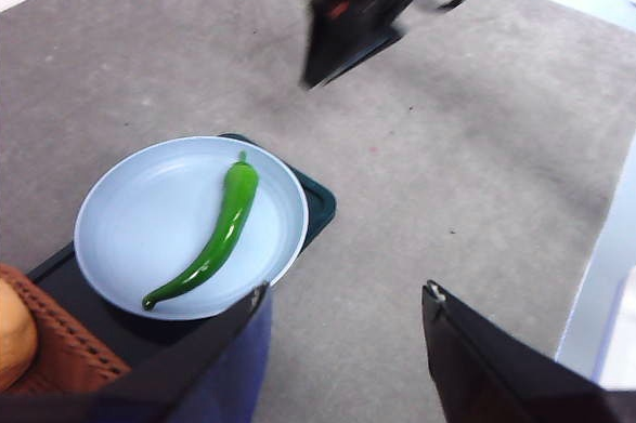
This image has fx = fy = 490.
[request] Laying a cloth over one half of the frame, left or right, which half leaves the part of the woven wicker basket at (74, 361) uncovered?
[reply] Right
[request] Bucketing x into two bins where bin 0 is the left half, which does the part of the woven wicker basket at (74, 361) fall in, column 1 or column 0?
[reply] Column 0
